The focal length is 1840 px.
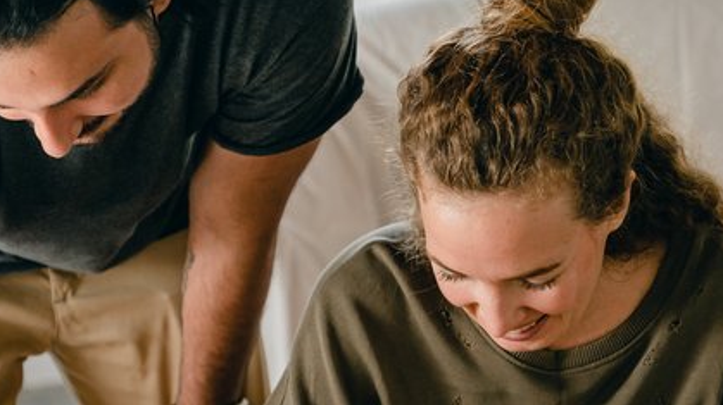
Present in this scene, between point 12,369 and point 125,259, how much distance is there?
0.17 metres

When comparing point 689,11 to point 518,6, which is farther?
point 689,11

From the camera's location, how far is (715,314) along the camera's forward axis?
4.48ft

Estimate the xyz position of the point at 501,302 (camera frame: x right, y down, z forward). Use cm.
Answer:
(10, 7, 126)

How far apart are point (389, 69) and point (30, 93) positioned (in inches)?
49.2

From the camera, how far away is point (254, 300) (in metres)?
1.71

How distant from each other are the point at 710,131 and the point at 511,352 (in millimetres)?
1143

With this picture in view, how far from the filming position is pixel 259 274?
66.9 inches

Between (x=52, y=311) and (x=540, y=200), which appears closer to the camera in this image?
(x=540, y=200)

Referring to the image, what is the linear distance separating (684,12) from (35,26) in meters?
1.48

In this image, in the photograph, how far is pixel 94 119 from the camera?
4.35 ft

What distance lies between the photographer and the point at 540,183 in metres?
1.25

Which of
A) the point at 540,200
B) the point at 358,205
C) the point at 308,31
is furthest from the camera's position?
the point at 358,205

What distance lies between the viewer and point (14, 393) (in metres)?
1.82

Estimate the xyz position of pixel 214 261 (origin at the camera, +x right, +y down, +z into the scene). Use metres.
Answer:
(-0.13, 0.05, 1.69)

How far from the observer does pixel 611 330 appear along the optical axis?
136cm

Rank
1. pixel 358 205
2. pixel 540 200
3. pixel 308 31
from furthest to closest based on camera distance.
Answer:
pixel 358 205 → pixel 308 31 → pixel 540 200

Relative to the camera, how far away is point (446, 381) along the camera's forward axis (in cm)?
137

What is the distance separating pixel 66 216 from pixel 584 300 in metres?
0.50

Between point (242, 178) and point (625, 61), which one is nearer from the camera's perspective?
point (625, 61)

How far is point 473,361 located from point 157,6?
1.14 feet

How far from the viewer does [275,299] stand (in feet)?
7.64

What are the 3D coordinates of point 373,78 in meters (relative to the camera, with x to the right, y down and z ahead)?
(0.02, -0.16, 2.43)
